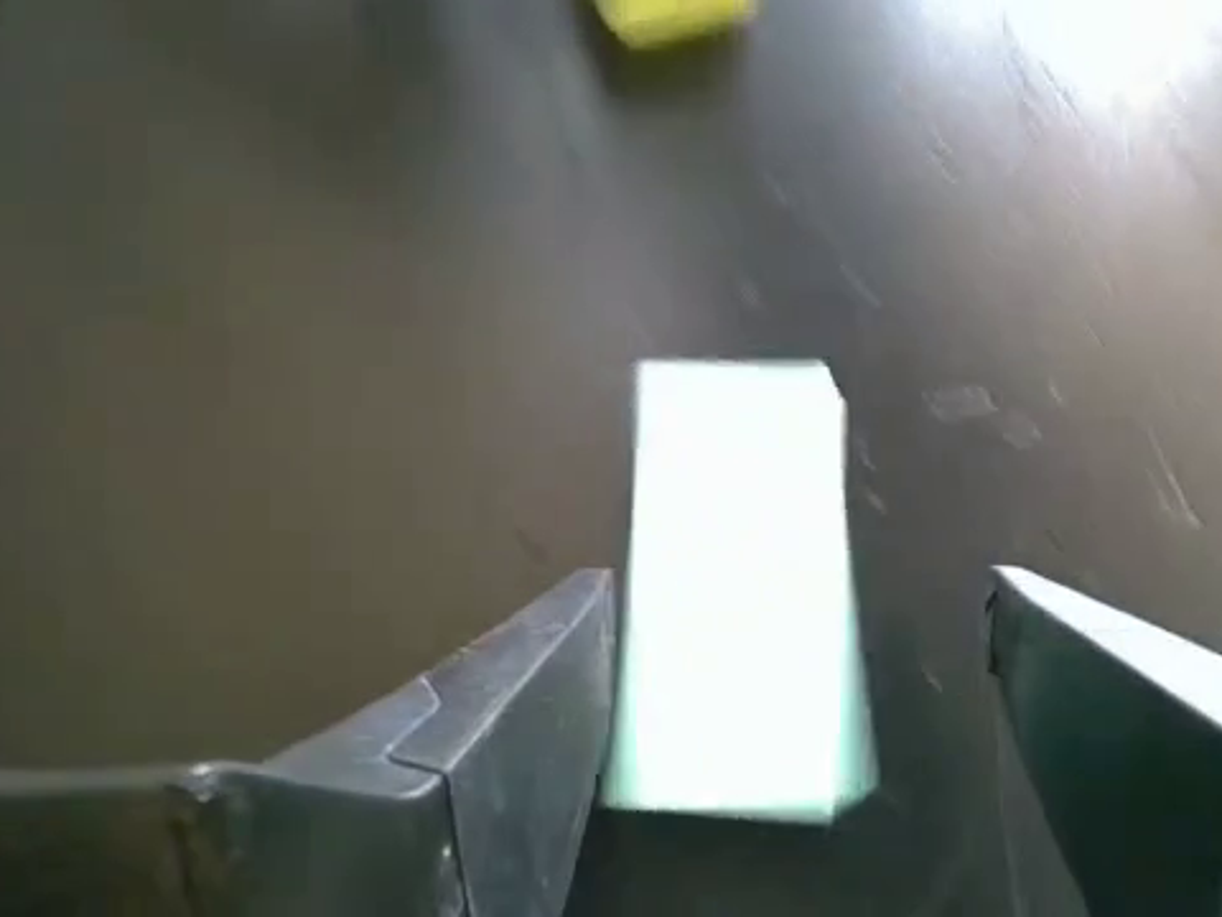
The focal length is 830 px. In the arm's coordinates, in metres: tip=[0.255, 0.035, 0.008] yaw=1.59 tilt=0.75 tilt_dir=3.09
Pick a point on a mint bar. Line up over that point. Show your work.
Mint bar: pixel (739, 587)
Spot straight below the gripper: (803, 616)
Offset right in the image ≈ -0.009 m
Offset up in the image ≈ 0.004 m
Image right, in the arm's axes = (cos(yaw), sin(yaw)) = (cos(1.59), sin(1.59)) = (-0.019, 1.000)
Image up, in the arm's axes = (-sin(yaw), cos(yaw)) = (-1.000, -0.019)
Move = offset right × image right + offset up × image up = -0.009 × (-0.019, 1.000) + 0.004 × (-1.000, -0.019) = (-0.004, -0.009) m
New position = tip + move = (0.255, 0.035) + (-0.004, -0.009) = (0.251, 0.026) m
Distance to move = √((-0.004)² + (-0.009)²) = 0.010 m
Lined up before moving (within 0.02 m)? 0.010 < 0.02, so yes
